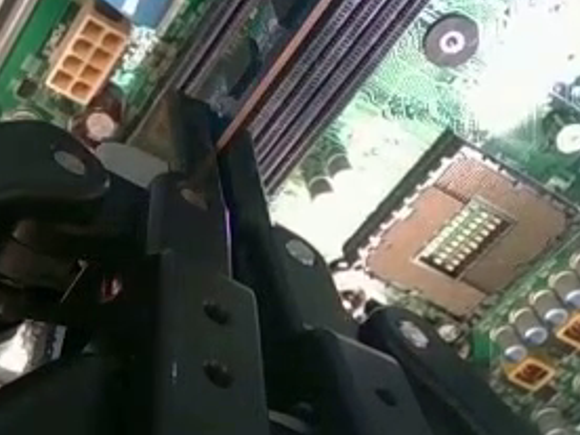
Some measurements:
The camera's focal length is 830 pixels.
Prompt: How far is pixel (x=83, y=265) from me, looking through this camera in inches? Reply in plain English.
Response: The camera depth at pixel (x=83, y=265) is 4.4 in.

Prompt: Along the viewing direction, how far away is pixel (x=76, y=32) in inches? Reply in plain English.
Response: The photo places pixel (x=76, y=32) at a depth of 6.2 in.

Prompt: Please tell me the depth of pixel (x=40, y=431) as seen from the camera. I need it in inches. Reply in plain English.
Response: The distance from the camera to pixel (x=40, y=431) is 2.9 in.

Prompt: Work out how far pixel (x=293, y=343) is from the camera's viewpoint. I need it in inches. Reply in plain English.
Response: The camera depth at pixel (x=293, y=343) is 4.1 in.

